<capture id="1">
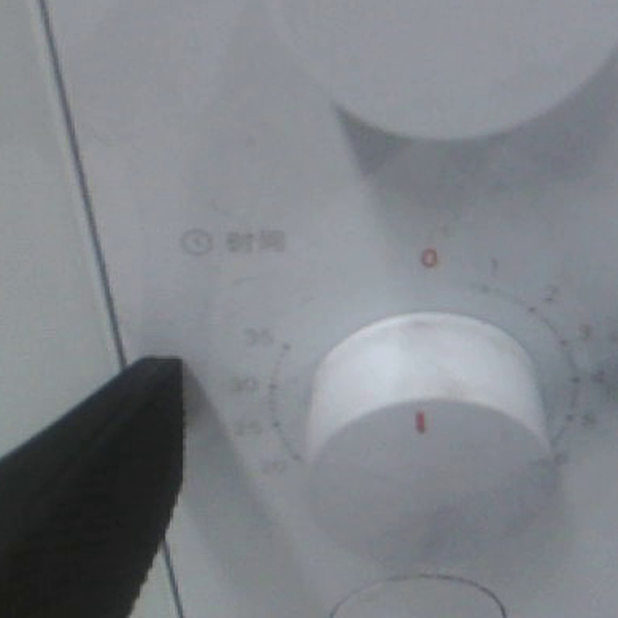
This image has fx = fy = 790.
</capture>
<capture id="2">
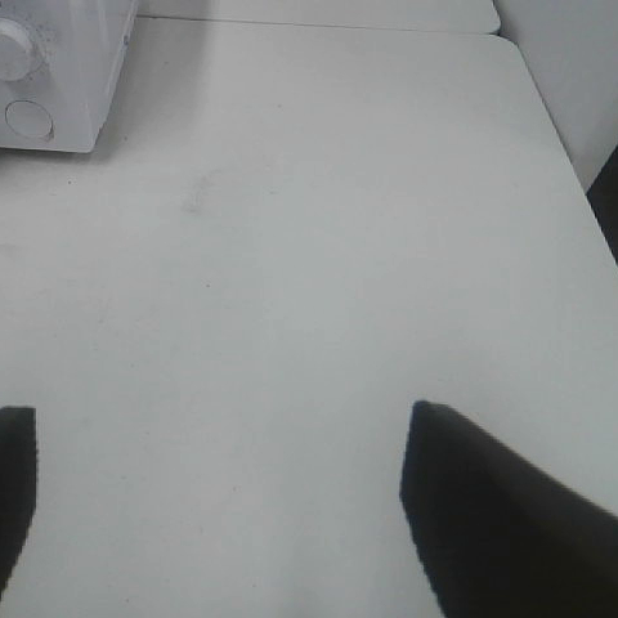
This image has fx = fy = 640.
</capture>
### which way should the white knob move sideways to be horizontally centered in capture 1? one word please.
Left.

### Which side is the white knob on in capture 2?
Left.

